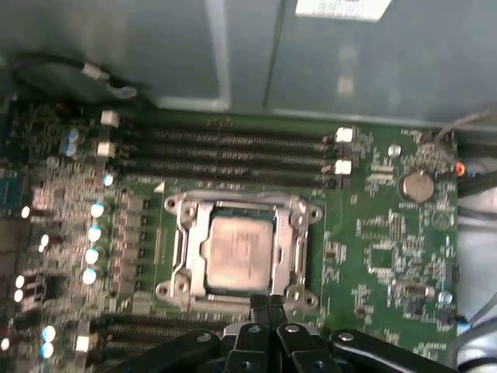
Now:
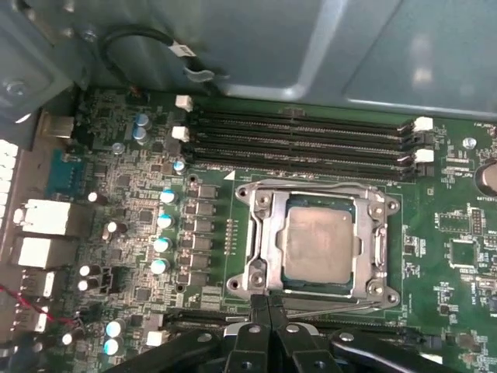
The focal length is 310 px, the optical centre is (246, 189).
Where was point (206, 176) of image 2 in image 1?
[137, 188]
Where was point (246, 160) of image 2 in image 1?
[175, 172]
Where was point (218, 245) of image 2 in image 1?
[148, 254]
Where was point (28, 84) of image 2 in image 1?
out of view
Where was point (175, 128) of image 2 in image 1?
[99, 145]
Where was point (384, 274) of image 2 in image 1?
[303, 280]
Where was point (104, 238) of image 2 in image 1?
[41, 249]
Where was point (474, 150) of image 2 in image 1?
[399, 157]
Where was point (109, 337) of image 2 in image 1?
[45, 341]
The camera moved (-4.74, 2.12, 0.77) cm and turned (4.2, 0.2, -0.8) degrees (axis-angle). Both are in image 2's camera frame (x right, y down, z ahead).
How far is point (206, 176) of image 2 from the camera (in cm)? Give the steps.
Match in image 1: (137, 188)
Lens distortion: small
Corrected for the turn = (137, 188) rotated by (-4.2, -0.2, 0.8) degrees = (135, 209)
Parallax in x = 135 - 206 = -71 px
Pixels from centre = 135 - 246 = -111 px
Depth = (focal length × move right - pixels from centre × move ahead) / parallax = (310 × (-4.74) - (-111) × 0.77) / (-71) = (-1469.4 - (-85.47)) / (-71) = -1383.93 / (-71) = 19.5 cm
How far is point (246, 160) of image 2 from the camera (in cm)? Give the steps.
Match in image 1: (175, 172)
Lens distortion: small
Corrected for the turn = (175, 172) rotated by (-4.2, -0.2, 0.8) degrees = (174, 194)
Parallax in x = 174 - 246 = -72 px
Pixels from centre = 174 - 246 = -72 px
Depth = (focal length × move right - pixels from centre × move ahead) / parallax = (310 × (-4.74) - (-72) × 0.77) / (-72) = (-1469.4 - (-55.44)) / (-72) = -1413.96 / (-72) = 19.6 cm
